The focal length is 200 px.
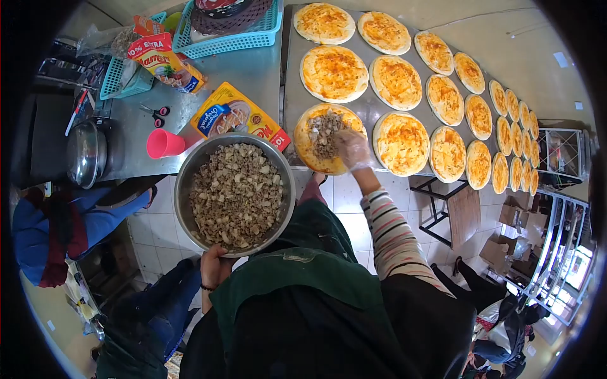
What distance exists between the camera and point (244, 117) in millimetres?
457

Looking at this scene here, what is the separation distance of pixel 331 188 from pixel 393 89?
809 millimetres

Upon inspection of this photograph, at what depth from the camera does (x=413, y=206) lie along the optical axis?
1299 mm

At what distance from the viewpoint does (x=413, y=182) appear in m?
1.281

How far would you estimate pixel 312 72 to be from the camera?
462mm

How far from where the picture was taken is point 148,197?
105.6 cm

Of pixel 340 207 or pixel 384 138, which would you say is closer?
pixel 384 138

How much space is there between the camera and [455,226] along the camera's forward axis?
889 millimetres

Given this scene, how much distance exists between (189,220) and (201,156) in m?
0.149

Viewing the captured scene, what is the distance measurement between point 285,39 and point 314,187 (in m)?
0.724

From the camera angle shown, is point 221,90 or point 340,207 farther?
point 340,207

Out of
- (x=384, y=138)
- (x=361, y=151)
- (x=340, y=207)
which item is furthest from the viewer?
(x=340, y=207)

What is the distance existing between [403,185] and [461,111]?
81.1cm

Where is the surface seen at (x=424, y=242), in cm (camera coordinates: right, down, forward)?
(97.3, 37.6, 136.8)

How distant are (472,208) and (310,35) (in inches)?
47.57

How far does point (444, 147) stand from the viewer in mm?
528

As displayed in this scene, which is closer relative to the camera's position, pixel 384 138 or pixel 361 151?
pixel 361 151

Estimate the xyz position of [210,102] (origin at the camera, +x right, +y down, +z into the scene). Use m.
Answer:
(-0.257, -0.253, 0.428)

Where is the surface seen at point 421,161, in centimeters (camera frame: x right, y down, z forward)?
(36.2, -11.4, 53.5)

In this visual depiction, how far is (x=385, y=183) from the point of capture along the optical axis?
4.173 feet

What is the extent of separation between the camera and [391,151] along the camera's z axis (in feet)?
1.727

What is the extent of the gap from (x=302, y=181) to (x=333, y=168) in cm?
71.3

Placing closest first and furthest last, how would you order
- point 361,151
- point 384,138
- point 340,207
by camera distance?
point 361,151
point 384,138
point 340,207
